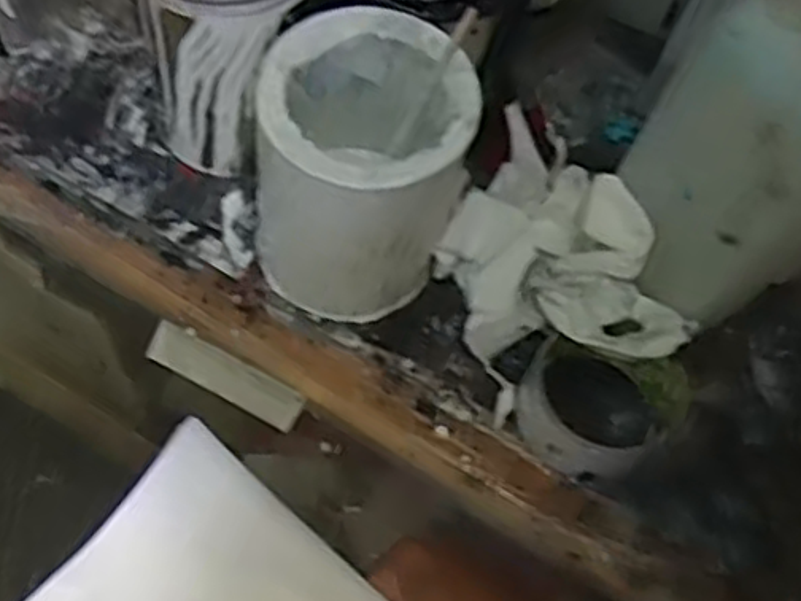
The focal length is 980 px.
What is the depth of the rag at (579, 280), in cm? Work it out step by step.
Endpoints: (511, 105), (618, 361)
Real size ≈ 16.4 cm
Apparent size = sqrt((618 - 511)^2 + (361 - 105)^2) = 277 px
Depth = focal length * real size / apparent size = 980 * 16.4 / 277 = 58.0 cm
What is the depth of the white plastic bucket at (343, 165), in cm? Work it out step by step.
Endpoints: (368, 5), (368, 323)
Real size ≈ 18.1 cm
Apparent size = 323 - 5 = 318 px
Depth = focal length * real size / apparent size = 980 * 18.1 / 318 = 55.8 cm
